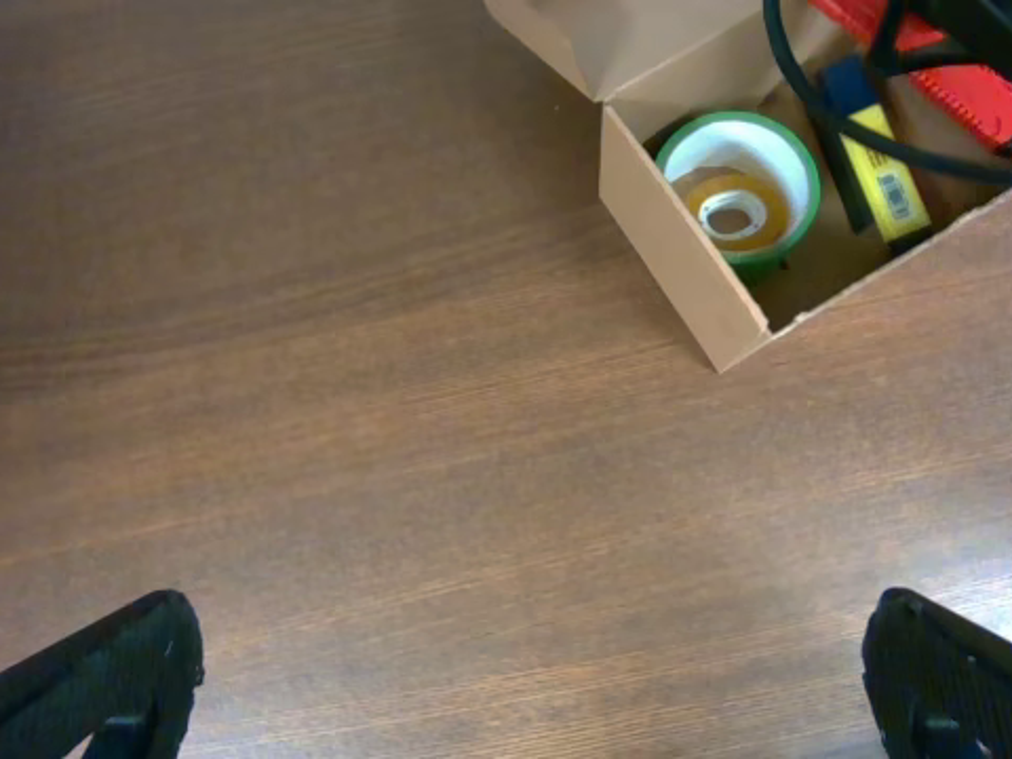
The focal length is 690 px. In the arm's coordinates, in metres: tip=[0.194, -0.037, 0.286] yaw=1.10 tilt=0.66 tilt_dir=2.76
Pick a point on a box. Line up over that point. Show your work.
Box: at (667, 60)
Spot straight below the gripper: (572, 545)
Error right in the image ≈ 0.047 m
Error up in the image ≈ 0.236 m
Image right, in the arm's axes = (cos(yaw), sin(yaw)) = (cos(1.10), sin(1.10)) = (0.454, 0.891)
Image up, in the arm's axes = (-sin(yaw), cos(yaw)) = (-0.891, 0.454)
Move = error right × image right + error up × image up = 0.047 × (0.454, 0.891) + 0.236 × (-0.891, 0.454) = (-0.189, 0.149) m
Target = tip + move = (0.194, -0.037) + (-0.189, 0.149) = (0.005, 0.112) m
Distance to move = √((-0.189)² + 0.149²) = 0.241 m
Already lined up (within 0.02 m)? 0.241 ≥ 0.02, so no
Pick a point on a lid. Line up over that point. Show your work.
Lid: at (606, 41)
Spot straight below the gripper: (572, 545)
Error right in the image ≈ 0.017 m
Error up in the image ≈ 0.246 m
Image right, in the arm's axes = (cos(yaw), sin(yaw)) = (cos(1.10), sin(1.10)) = (0.454, 0.891)
Image up, in the arm's axes = (-sin(yaw), cos(yaw)) = (-0.891, 0.454)
Move = error right × image right + error up × image up = 0.017 × (0.454, 0.891) + 0.246 × (-0.891, 0.454) = (-0.211, 0.127) m
Target = tip + move = (0.194, -0.037) + (-0.211, 0.127) = (-0.017, 0.090) m
Distance to move = √((-0.211)² + 0.127²) = 0.246 m
Already lined up (within 0.02 m)? 0.246 ≥ 0.02, so no
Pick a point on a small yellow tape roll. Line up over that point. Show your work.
Small yellow tape roll: at (741, 192)
Spot straight below the gripper: (572, 545)
Error right in the image ≈ 0.099 m
Error up in the image ≈ 0.205 m
Image right, in the arm's axes = (cos(yaw), sin(yaw)) = (cos(1.10), sin(1.10)) = (0.454, 0.891)
Image up, in the arm's axes = (-sin(yaw), cos(yaw)) = (-0.891, 0.454)
Move = error right × image right + error up × image up = 0.099 × (0.454, 0.891) + 0.205 × (-0.891, 0.454) = (-0.138, 0.181) m
Target = tip + move = (0.194, -0.037) + (-0.138, 0.181) = (0.056, 0.144) m
Distance to move = √((-0.138)² + 0.181²) = 0.228 m
Already lined up (within 0.02 m)? 0.228 ≥ 0.02, so no
